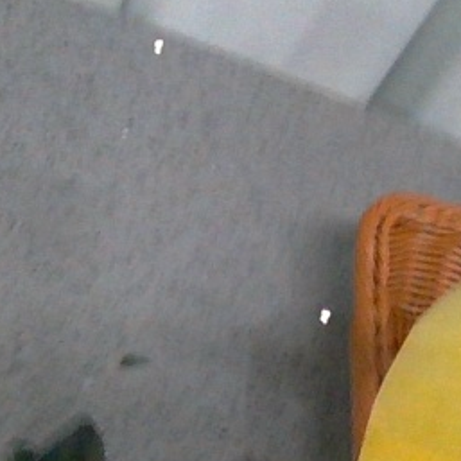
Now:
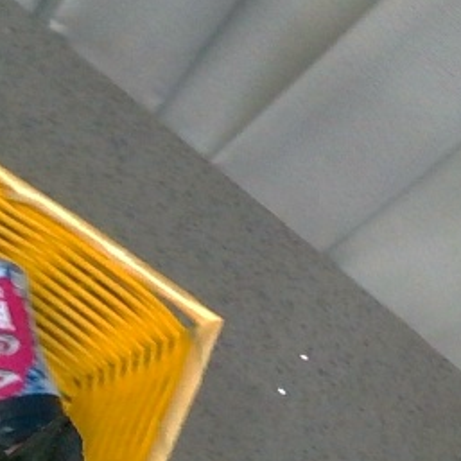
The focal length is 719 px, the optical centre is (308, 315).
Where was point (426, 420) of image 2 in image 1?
[303, 156]
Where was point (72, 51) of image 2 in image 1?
out of view
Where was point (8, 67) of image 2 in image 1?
out of view
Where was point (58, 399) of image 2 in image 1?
out of view
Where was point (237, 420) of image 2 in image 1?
[59, 222]
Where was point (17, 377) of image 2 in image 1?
out of view
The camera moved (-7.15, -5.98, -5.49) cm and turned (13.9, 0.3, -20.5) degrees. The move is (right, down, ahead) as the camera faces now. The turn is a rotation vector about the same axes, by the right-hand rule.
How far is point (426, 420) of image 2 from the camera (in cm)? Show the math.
Match in image 1: (303, 156)
Lens distortion: small
Without the rotation = (303, 156) rotated by (-13.9, -0.3, 20.5) degrees = (324, 337)
Disparity in x = 324 - 426 = -102 px
Pixels from centre = 324 - 308 = 16 px
Depth = (focal length × move right - pixels from centre × move ahead) / disparity = (719 × (-7.15) - 16 × (-5.49)) / (-102) = (-5140.85 - (-87.84)) / (-102) = -5053.01 / (-102) = 49.5 cm
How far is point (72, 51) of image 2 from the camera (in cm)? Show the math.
Match in image 1: out of view, so can't triangulate
Depth by eye ≈ 43.8 cm
